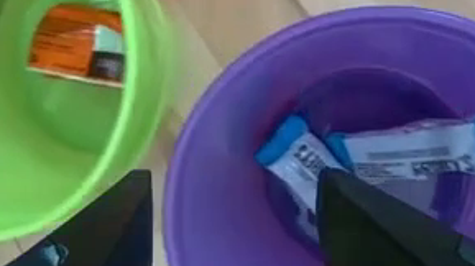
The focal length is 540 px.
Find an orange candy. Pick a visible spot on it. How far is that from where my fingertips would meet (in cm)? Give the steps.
Where the fingertips would meet: pixel (249, 198), depth ≈ 10.9 cm
Orange candy: pixel (78, 43), depth ≈ 29.8 cm
Forward = object depth − fingertip depth = 29.8 − 10.9 = 18.9 cm
Right of the fingertips ≈ -7.7 cm
Down from the fingertips ≈ -5.4 cm
Total distance = √(forward² + right² + down²) = √(18.9² + (-7.7)² + (-5.4)²) = 21.1 cm
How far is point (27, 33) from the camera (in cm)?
32.6
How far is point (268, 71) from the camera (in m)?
0.211
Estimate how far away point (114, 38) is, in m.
0.294
